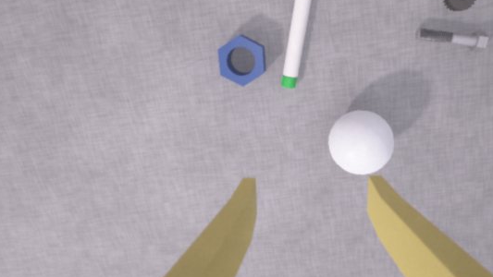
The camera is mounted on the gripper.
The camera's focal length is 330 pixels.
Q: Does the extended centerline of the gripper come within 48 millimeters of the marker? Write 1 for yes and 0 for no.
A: 0
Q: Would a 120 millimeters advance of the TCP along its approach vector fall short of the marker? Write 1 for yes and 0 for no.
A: 1
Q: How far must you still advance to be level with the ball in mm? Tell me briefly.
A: Looks like 141 millimeters.
